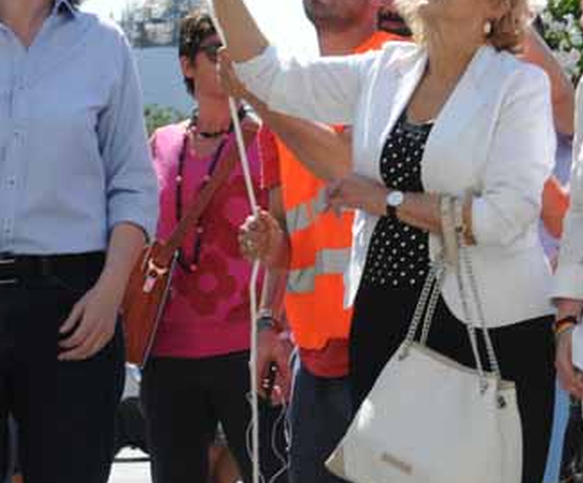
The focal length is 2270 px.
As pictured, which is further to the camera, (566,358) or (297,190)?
(297,190)

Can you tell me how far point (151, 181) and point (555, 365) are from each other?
3.67 feet

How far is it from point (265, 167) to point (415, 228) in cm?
167

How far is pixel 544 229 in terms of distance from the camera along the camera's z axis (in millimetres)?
7078

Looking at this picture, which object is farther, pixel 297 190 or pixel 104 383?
pixel 297 190

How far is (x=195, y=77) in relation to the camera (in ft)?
26.0

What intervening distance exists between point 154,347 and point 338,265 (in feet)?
4.14

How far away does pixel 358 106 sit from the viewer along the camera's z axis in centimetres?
587

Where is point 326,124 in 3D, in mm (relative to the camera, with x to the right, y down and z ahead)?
(95, -319, 6173)

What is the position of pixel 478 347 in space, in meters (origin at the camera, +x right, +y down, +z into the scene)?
(0.45, 0.26, 5.53)

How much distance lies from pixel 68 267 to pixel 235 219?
2.19 m

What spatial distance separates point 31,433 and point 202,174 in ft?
7.76

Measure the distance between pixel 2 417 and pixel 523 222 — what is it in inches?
53.3

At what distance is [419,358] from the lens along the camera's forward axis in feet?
17.9

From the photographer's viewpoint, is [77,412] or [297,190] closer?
[77,412]

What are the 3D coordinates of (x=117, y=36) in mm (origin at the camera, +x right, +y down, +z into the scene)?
(-452, -531, 5877)

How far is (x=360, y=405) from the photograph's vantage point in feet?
18.7

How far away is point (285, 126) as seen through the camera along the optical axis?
6060 mm

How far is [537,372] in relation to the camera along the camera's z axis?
18.4 ft

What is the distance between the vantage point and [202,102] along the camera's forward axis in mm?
7875

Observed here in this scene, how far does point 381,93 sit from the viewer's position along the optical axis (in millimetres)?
5834
